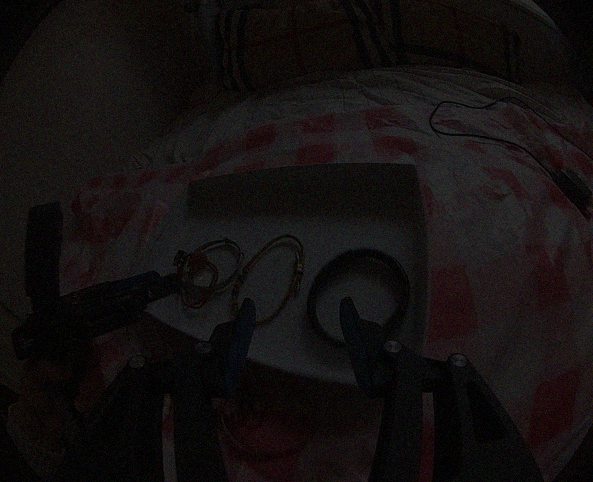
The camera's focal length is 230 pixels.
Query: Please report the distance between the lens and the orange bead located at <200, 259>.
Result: 8.9 in
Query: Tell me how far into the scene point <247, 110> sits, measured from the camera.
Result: 22.4 in
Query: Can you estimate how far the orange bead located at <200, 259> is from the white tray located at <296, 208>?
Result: 4.5 in
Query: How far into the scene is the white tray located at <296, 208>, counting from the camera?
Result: 9.3 in
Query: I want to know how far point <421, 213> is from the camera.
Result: 6.4 in
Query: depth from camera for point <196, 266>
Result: 8.8 in
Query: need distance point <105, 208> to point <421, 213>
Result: 21.4 in
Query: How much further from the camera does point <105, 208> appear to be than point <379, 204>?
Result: 5.8 in
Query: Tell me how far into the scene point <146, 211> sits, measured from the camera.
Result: 11.8 in
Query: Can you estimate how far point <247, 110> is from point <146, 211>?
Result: 17.5 in
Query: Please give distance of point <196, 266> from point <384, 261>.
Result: 7.2 in
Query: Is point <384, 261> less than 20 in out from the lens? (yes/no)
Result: yes
